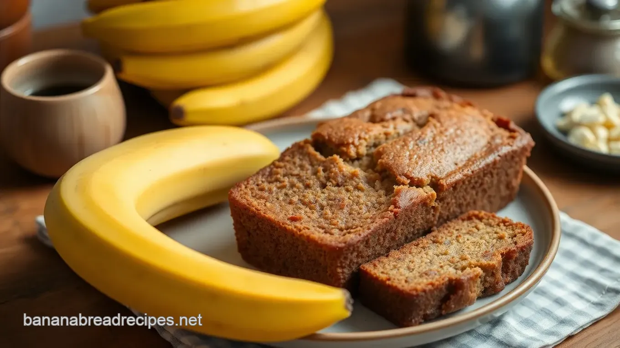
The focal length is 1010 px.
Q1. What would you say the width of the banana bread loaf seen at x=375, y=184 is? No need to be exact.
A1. The width of the banana bread loaf seen at x=375, y=184 is 87 millimetres.

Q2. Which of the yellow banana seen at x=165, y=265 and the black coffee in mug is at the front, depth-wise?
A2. In this photo, of the yellow banana seen at x=165, y=265 and the black coffee in mug, the one closer to the camera is the yellow banana.

